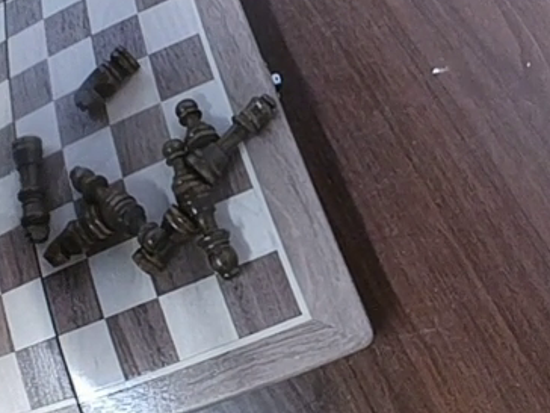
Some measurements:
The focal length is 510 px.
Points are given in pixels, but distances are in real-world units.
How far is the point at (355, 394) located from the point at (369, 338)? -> Around 36 millimetres.
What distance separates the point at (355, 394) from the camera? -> The depth is 230 millimetres.
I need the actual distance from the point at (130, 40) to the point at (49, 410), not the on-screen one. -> Estimated: 197 millimetres.
